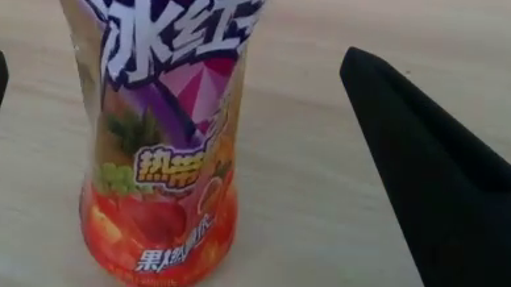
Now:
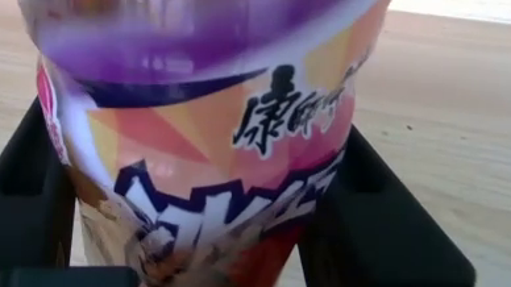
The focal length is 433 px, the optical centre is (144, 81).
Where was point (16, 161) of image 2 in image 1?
on the gripper
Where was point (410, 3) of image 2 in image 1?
out of view
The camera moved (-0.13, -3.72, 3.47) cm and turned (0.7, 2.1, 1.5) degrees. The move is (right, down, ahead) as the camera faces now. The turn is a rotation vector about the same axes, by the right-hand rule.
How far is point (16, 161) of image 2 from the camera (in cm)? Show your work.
In image 1: it moves with the camera, so can't triangulate
Depth ≈ 8.8 cm
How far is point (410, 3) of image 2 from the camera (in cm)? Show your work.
In image 1: out of view, so can't triangulate
Depth ≈ 36.8 cm
